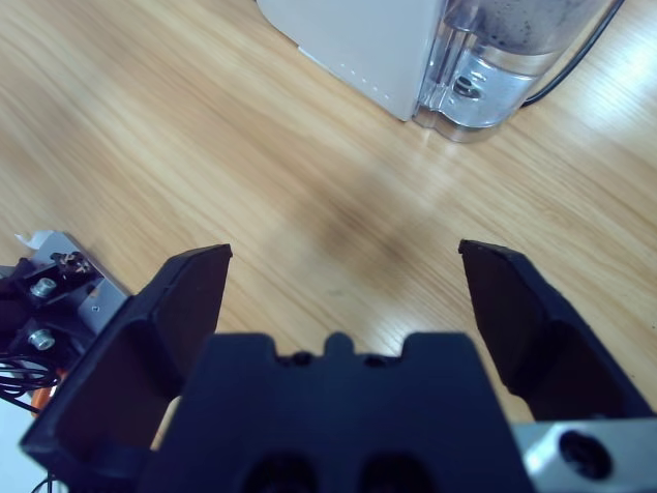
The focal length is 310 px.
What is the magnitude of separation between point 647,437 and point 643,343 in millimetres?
267

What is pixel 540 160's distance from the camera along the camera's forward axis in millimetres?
251

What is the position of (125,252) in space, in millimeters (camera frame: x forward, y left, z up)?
(280, 182, -5)

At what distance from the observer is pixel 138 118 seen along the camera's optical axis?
0.30 m

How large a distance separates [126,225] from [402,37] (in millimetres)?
269

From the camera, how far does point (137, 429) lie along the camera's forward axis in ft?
0.23

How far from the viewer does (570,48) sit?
10.28 inches

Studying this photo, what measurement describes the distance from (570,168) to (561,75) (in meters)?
0.08

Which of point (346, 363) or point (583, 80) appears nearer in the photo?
point (346, 363)

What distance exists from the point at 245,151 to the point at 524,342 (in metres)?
0.26

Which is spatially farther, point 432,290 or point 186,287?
point 432,290

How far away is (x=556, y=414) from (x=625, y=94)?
1.040 feet

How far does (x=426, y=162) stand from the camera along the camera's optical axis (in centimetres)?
26.2

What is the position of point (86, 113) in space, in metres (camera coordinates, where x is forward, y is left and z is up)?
(0.308, 0.236, 0.130)

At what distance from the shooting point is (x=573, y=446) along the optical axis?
45mm

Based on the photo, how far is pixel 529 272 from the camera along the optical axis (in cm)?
8.4

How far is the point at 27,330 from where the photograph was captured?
234 mm

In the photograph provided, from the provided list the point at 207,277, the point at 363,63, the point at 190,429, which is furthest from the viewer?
the point at 363,63

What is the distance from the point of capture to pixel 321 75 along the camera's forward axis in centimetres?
28.5

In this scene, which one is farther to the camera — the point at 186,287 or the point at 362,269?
the point at 362,269

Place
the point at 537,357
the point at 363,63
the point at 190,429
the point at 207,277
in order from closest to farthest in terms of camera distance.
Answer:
the point at 190,429, the point at 537,357, the point at 207,277, the point at 363,63

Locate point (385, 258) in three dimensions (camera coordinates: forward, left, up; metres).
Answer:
(0.254, -0.047, -0.010)

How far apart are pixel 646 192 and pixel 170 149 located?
40.9 cm
